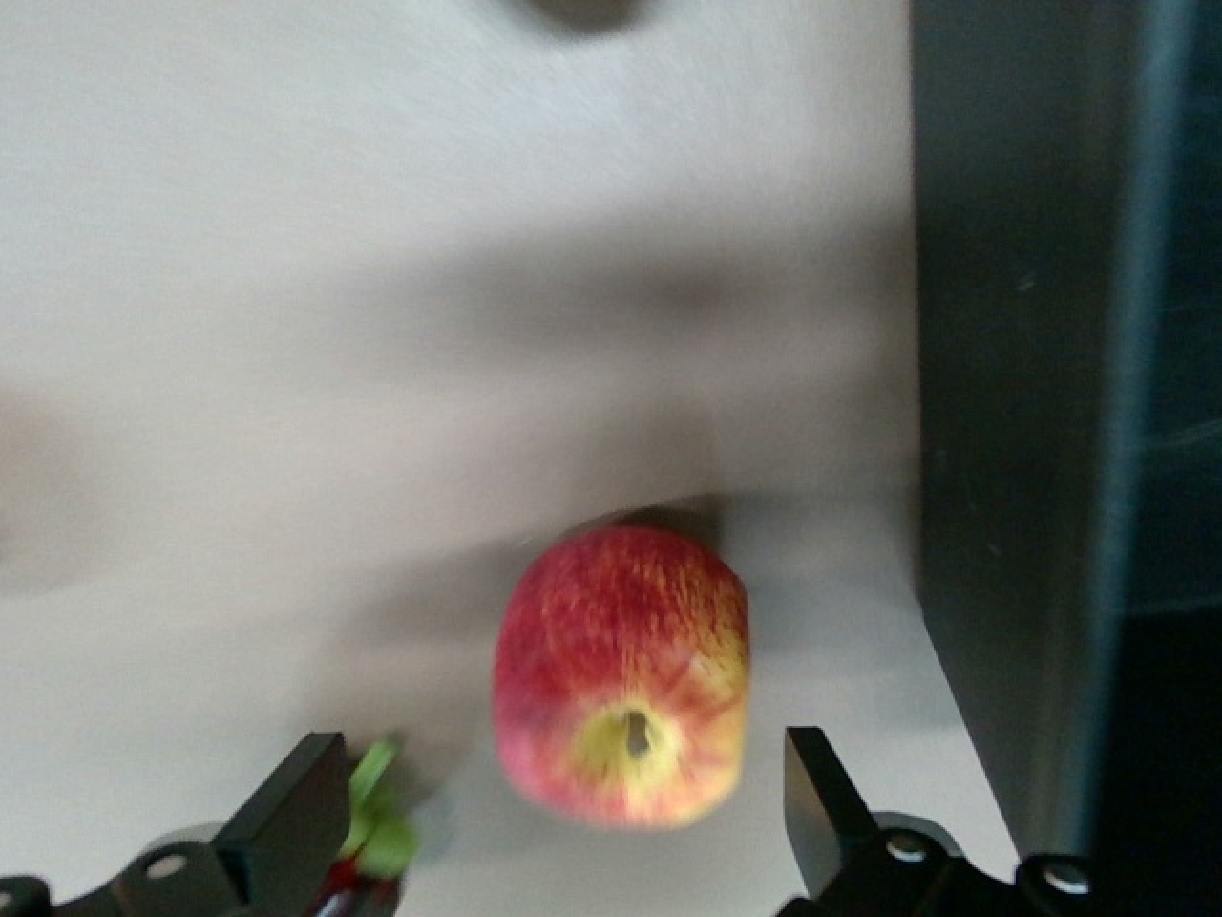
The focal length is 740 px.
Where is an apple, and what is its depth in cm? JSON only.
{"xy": [621, 644], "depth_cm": 15.9}
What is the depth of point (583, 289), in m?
0.186
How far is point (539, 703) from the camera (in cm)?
16.2
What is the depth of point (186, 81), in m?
0.168
